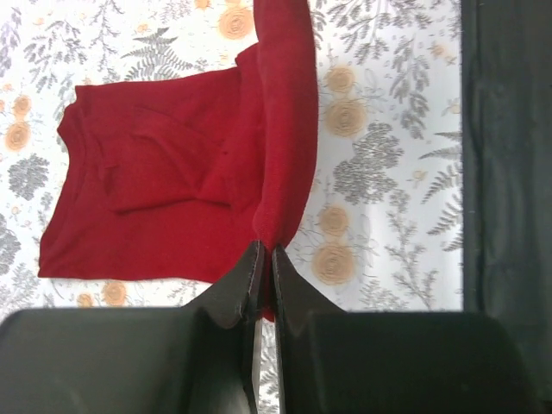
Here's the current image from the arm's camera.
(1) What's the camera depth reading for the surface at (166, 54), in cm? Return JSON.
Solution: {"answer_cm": 40.0}
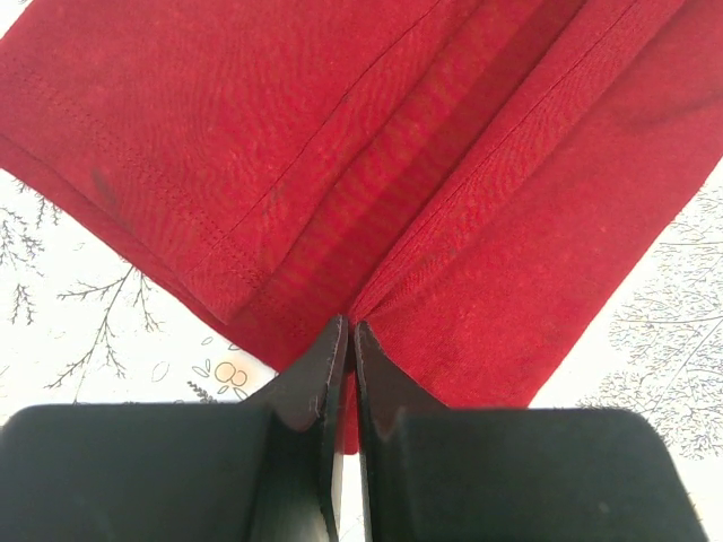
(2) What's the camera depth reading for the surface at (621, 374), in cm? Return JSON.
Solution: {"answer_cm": 19.0}
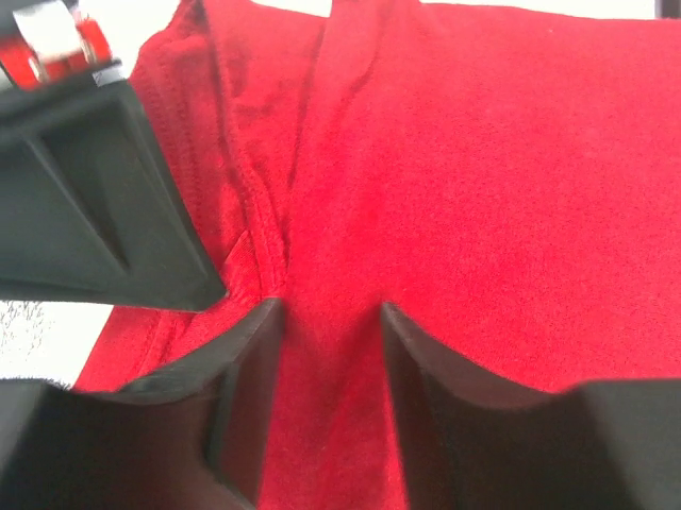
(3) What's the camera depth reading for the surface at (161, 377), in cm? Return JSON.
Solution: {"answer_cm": 7.9}
